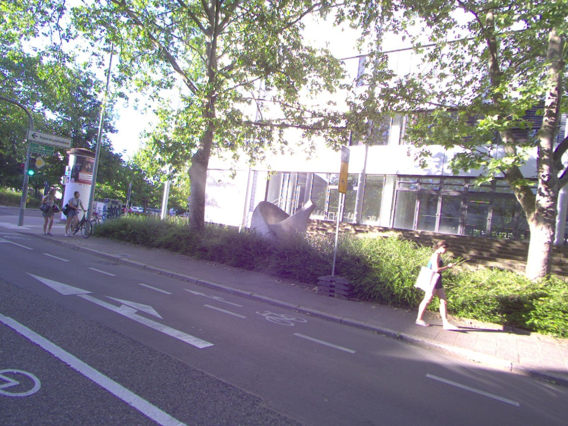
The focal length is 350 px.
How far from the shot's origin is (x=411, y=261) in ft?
26.6

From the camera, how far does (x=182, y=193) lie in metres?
57.6

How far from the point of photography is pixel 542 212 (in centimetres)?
718

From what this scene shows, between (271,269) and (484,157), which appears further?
(271,269)

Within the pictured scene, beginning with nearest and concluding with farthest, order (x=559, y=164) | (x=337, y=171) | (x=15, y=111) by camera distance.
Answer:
1. (x=559, y=164)
2. (x=337, y=171)
3. (x=15, y=111)

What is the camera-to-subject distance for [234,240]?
10748 mm

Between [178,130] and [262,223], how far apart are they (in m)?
6.64

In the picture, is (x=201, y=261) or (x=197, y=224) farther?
(x=197, y=224)

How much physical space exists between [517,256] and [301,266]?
936 centimetres

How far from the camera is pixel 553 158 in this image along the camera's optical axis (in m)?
7.14

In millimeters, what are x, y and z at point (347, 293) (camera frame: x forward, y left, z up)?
(8176, -1491, -1806)

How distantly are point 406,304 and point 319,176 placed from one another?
21918mm

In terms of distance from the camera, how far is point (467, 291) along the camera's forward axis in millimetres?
7434

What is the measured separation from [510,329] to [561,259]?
8.23 metres

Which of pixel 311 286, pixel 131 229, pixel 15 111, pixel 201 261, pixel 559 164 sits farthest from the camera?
pixel 15 111

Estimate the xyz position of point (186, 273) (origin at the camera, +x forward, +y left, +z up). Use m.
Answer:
(9.38, 2.62, -1.57)

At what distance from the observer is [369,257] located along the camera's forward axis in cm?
885

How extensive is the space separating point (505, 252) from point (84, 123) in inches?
1655

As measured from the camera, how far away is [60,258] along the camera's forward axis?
9505mm

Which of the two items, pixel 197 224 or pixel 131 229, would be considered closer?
pixel 197 224

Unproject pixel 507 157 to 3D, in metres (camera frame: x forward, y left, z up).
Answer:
(7.14, -4.49, 1.08)

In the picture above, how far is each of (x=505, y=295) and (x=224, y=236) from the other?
7.57 meters

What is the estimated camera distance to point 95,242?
13051mm
